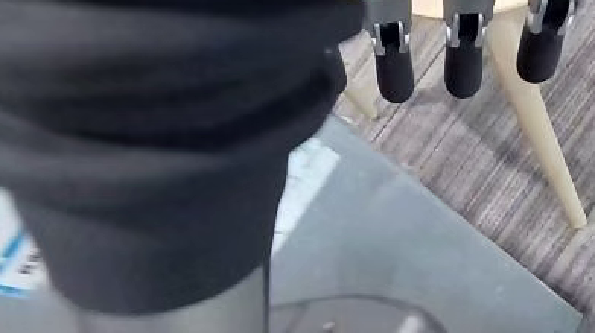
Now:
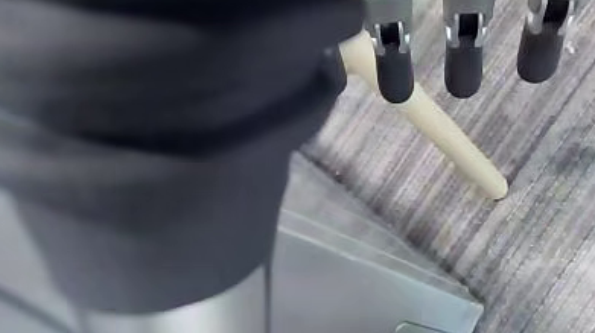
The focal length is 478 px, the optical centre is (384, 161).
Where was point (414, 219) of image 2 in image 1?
[501, 239]
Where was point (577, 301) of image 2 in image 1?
out of view
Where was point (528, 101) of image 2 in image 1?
out of view
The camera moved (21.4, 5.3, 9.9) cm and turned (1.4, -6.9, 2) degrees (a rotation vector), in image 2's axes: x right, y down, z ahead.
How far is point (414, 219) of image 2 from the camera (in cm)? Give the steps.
Match in image 1: (501, 239)
Lens distortion: small
With the camera's turn undone = (501, 239) rotated by (-1.4, 6.9, -2) degrees = (568, 249)
Shift in x = 568 - 414 = 154 px
Pixels from centre = 568 - 384 = 184 px
Depth = (focal length · move right - pixels from centre · move ahead) / shift = (478 · 21.4 - 184 · 9.9) / 154 = (10229.2 - 1821.6) / 154 = 8407.6 / 154 = 54.6 cm
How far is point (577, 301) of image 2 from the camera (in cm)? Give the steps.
Match in image 1: out of view, so can't triangulate
Estimated depth ≈ 41.3 cm
